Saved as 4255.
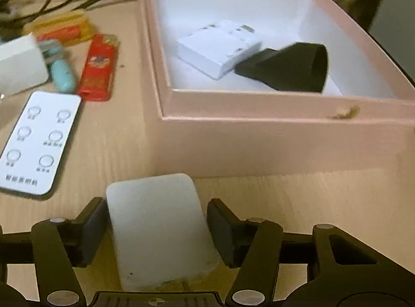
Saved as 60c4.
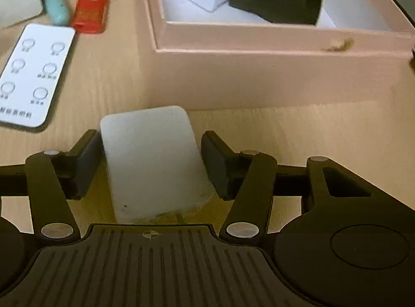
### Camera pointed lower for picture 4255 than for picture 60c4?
No

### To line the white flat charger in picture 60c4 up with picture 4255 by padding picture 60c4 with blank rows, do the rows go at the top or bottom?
Top

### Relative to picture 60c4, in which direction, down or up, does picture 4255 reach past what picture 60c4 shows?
Up

